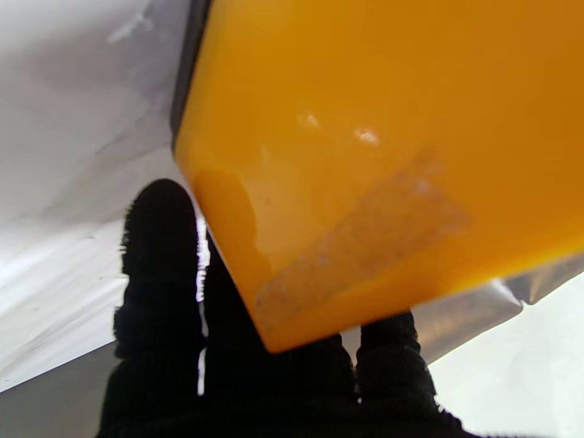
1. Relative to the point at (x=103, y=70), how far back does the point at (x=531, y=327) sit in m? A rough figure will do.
0.33
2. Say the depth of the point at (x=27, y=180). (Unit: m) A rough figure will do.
0.10
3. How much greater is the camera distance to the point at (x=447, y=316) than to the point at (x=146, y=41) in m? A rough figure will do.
0.33
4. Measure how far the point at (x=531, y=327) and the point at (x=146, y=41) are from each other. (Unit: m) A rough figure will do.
0.52
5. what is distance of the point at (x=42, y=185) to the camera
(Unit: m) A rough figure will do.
0.11
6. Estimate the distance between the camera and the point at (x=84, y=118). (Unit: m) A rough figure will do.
0.09
